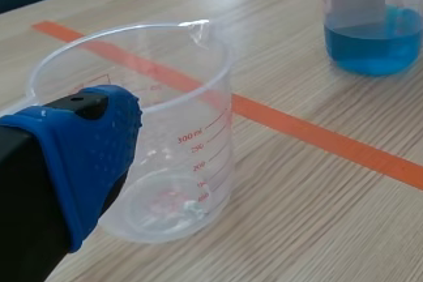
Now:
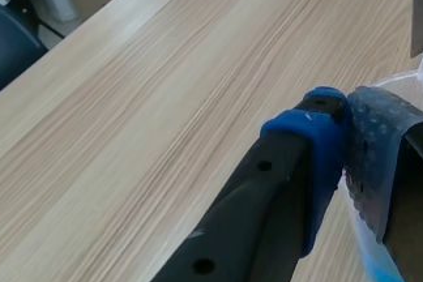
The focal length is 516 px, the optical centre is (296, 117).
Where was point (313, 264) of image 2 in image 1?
[297, 53]
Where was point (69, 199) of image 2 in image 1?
[163, 16]
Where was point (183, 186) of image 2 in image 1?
[233, 20]
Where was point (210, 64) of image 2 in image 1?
out of view
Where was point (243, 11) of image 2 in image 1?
out of view
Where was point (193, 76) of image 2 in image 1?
out of view
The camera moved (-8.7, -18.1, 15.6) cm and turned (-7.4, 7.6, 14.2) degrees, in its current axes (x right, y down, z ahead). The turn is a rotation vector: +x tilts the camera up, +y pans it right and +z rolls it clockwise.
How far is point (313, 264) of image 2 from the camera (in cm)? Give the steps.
In image 1: (297, 53)
Lens distortion: small
Corrected for the turn = (297, 53) rotated by (7.4, -7.6, -14.2) degrees = (203, -6)
Disparity in y = -6 - 264 = -270 px
Pixels from centre = -6 - 117 = -123 px
Depth = (focal length * move down - pixels from centre * move ahead) / disparity = (516 * (-18.1) - (-123) * 15.6) / (-270) = (-9339.6 - (-1918.8)) / (-270) = -7420.8 / (-270) = 27.5 cm
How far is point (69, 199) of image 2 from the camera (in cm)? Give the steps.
In image 1: (163, 16)
Lens distortion: small
Corrected for the turn = (163, 16) rotated by (7.4, -7.6, -14.2) degrees = (51, -13)
Disparity in y = -13 - 199 = -212 px
Pixels from centre = -13 - 117 = -130 px
Depth = (focal length * move down - pixels from centre * move ahead) / disparity = (516 * (-18.1) - (-130) * 15.6) / (-212) = (-9339.6 - (-2028)) / (-212) = -7311.6 / (-212) = 34.5 cm
